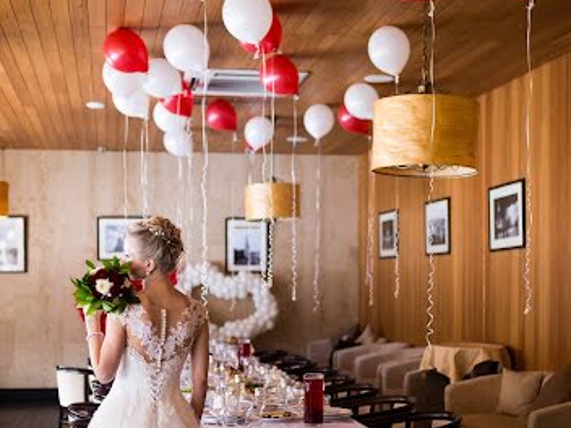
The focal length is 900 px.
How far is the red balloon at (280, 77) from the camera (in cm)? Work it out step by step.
Endpoints: (280, 53), (280, 96)
Actual size: about 32.0 cm
Apparent size = 96 - 53 = 43 px
Depth = focal length * actual size / apparent size = 900 * 32.0 / 43 = 669.8 cm
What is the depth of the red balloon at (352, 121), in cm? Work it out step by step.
Endpoints: (337, 113), (371, 133)
Actual size: about 37.3 cm
Apparent size = sqrt((371 - 337)^2 + (133 - 113)^2) = 39 px
Depth = focal length * actual size / apparent size = 900 * 37.3 / 39 = 860.8 cm
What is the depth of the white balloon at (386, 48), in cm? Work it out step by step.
Endpoints: (394, 26), (394, 78)
Actual size: about 33.7 cm
Apparent size = 78 - 26 = 52 px
Depth = focal length * actual size / apparent size = 900 * 33.7 / 52 = 583.3 cm
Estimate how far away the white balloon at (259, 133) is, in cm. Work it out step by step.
Endpoints: (259, 115), (259, 151)
Actual size: about 33.7 cm
Apparent size = 151 - 115 = 36 px
Depth = focal length * actual size / apparent size = 900 * 33.7 / 36 = 842.5 cm
